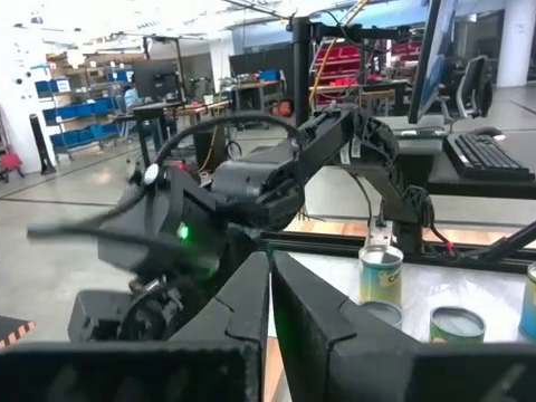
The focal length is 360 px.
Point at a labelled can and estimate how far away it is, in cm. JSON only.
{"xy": [381, 257], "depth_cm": 57.1}
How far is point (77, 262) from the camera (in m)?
2.923
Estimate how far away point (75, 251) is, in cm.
313.6
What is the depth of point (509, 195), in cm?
93.7
